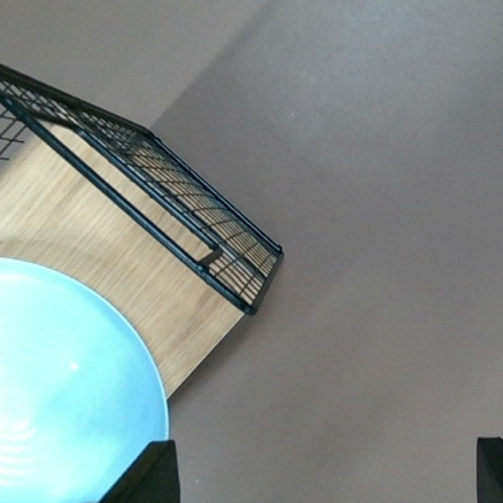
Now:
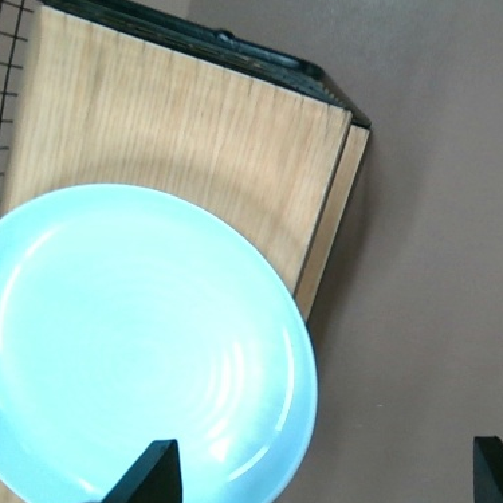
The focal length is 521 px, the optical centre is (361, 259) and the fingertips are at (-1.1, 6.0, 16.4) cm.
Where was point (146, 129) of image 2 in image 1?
[105, 233]
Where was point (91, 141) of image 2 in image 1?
[54, 222]
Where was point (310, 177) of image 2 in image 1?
[218, 321]
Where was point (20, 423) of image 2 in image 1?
out of view
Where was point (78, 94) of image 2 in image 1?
[60, 184]
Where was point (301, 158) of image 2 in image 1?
[215, 307]
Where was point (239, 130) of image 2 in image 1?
[177, 267]
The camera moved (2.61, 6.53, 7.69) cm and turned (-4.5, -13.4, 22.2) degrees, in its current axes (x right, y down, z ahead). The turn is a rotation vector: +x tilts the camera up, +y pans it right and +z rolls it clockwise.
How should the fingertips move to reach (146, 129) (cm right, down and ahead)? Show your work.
In image 1: (105, 233)
Lens distortion: small
With the camera's turn undone = (105, 233) rotated by (4.5, 13.4, -22.2) degrees = (241, 265)
Parallax in y = 265 - 129 = 136 px
Pixels from centre = 265 - 259 = 6 px
Depth = (focal length · move down - pixels from centre · move ahead) / parallax = (521 · 6.53 - 6 · 7.69) / 136 = (3402.13 - 46.14) / 136 = 3355.99 / 136 = 24.7 cm
Right of the camera = (x - centre x) · depth / focal length = (146 - 361) · 24.7 / 521 = -10.2 cm
Down from the camera = (y - centre y) · depth / focal length = (129 - 259) · 24.7 / 521 = -6.2 cm
Offset = (right, down, depth) - fingertips = (-10.2, -6.2, 24.7) - (-1.1, 6.0, 16.4) = (-9.1, -12.2, 8.3) cm
Between the fingers? no
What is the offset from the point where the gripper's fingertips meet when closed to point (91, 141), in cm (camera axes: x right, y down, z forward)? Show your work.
In image 1: (54, 222)
Lens distortion: small
With the camera's turn undone = (54, 222) rotated by (4.5, 13.4, -22.2) degrees = (198, 273)
Parallax in y = 273 - 141 = 132 px
Pixels from centre = 273 - 259 = 14 px
Depth = (focal length · move down - pixels from centre · move ahead) / parallax = (521 · 6.53 - 14 · 7.69) / 132 = (3402.13 - 107.66) / 132 = 3294.47 / 132 = 25.0 cm
Right of the camera = (x - centre x) · depth / focal length = (91 - 361) · 25.0 / 521 = -13.0 cm
Down from the camera = (y - centre y) · depth / focal length = (141 - 259) · 25.0 / 521 = -5.7 cm
Offset = (right, down, depth) - fingertips = (-13.0, -5.7, 25.0) - (-1.1, 6.0, 16.4) = (-11.9, -11.7, 8.6) cm
Between the fingers? no
